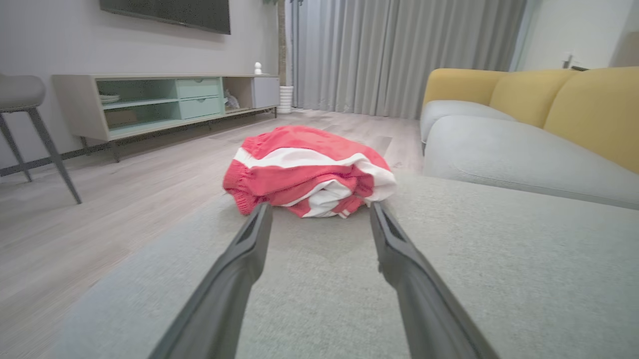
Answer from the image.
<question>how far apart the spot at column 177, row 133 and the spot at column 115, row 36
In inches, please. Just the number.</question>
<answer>31.0</answer>
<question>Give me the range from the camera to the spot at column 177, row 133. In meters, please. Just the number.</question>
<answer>2.128</answer>
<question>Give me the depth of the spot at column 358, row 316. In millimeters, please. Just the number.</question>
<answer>197</answer>
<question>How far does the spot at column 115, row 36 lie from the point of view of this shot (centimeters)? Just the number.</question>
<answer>159.0</answer>
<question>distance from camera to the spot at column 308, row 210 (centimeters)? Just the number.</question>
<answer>31.2</answer>
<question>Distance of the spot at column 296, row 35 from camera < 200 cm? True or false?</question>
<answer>false</answer>
